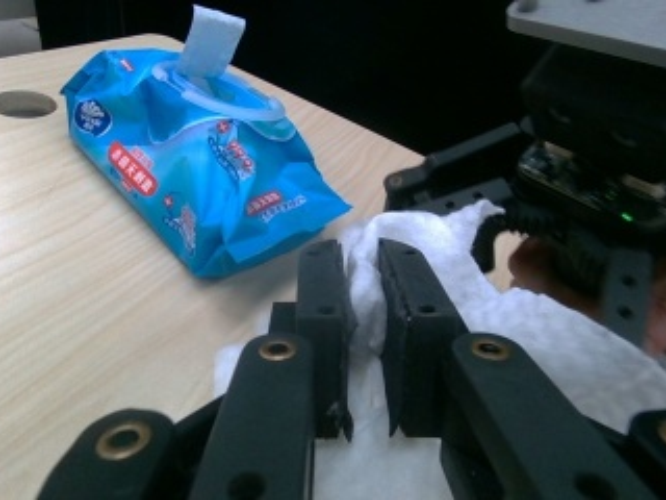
Is point column 394, row 413 nearer than 20 centimetres to the camera or not? True or false?

True.

quick q: the small dark round disc at pixel column 23, row 103 under 10 centimetres from the cam? True or false?

False.

Please compare point column 123, row 313 and point column 394, row 228 and say which is nearer to the camera.

Point column 394, row 228.

How far away from the viewer does point column 250, row 213 sit?

About 26.6 centimetres.

Camera-to-point column 115, row 259 range?

About 27.1 centimetres.

How far back from the lens is point column 502, row 323?

About 10.1 centimetres.

I need the actual distance from point column 646, row 134 to point column 502, row 323, not the on-screen one.

About 6.7 centimetres.

Work out how far point column 646, row 134 is from the camera's viewpoint.

About 12.0 centimetres.

